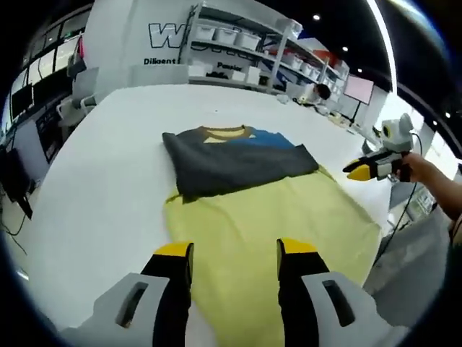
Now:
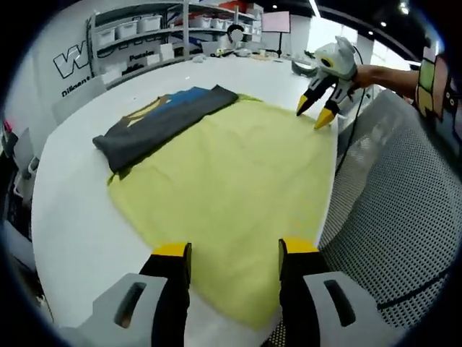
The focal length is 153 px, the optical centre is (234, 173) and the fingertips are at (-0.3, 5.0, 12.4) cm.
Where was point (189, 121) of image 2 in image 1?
[271, 176]
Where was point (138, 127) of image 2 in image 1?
[218, 152]
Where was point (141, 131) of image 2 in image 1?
[221, 159]
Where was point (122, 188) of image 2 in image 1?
[183, 215]
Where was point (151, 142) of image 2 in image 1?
[230, 180]
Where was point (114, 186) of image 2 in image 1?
[173, 207]
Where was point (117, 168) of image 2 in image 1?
[184, 190]
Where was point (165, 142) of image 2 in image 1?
[243, 188]
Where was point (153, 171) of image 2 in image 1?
[223, 216]
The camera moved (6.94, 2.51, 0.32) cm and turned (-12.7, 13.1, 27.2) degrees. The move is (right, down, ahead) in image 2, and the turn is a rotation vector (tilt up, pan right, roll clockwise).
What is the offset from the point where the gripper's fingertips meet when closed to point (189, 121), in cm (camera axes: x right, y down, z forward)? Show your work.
In image 1: (271, 176)
Lens distortion: too large to triangulate
Depth by eye ≈ 25.9 cm
Right of the camera ≈ -8.1 cm
Down from the camera ≈ -9.3 cm
Offset = (right, down, depth) − fingertips = (-8.1, -9.3, 25.9) − (-0.3, 5.0, 12.4) = (-7.8, -14.3, 13.5) cm
Between the fingers? no
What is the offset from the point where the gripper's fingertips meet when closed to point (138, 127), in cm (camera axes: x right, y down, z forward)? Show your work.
In image 1: (218, 152)
Lens distortion: too large to triangulate
Depth by eye ≈ 25.0 cm
Right of the camera ≈ -19.0 cm
Down from the camera ≈ -9.0 cm
Offset = (right, down, depth) − fingertips = (-19.0, -9.0, 25.0) − (-0.3, 5.0, 12.4) = (-18.7, -14.0, 12.6) cm
Between the fingers? no
